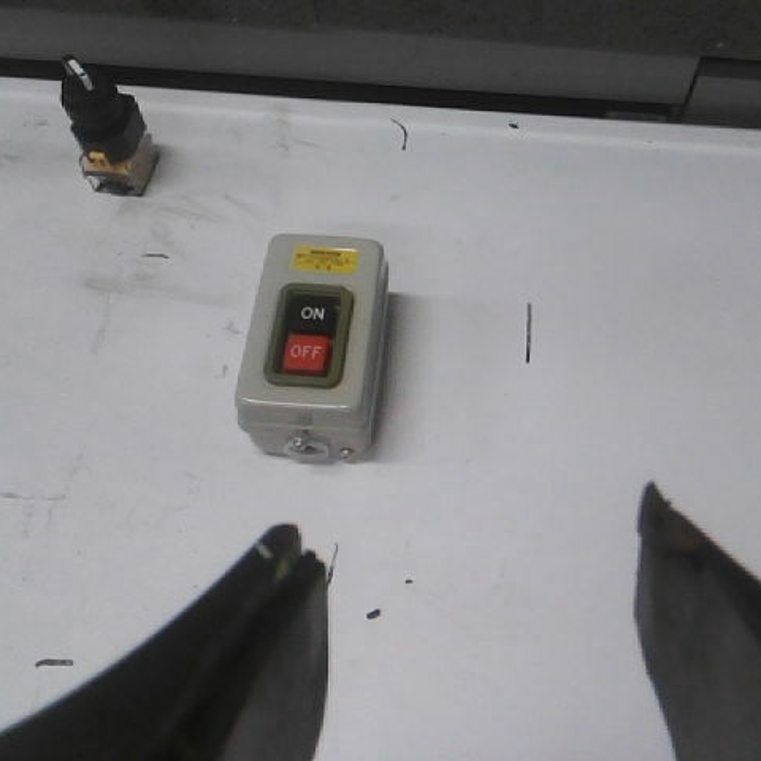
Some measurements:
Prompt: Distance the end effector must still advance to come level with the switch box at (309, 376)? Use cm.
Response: about 21.0 cm

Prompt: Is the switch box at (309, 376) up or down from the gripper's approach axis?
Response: down

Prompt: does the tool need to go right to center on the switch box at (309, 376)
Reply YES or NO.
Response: NO

